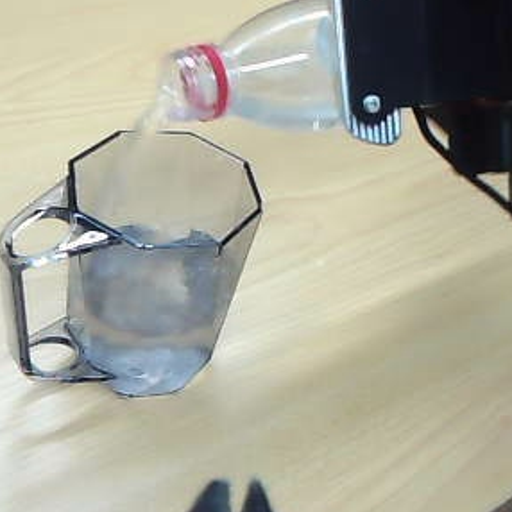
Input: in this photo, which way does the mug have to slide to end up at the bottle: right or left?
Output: right
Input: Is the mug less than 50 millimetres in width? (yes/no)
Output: No.
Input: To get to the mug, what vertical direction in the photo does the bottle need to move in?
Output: down
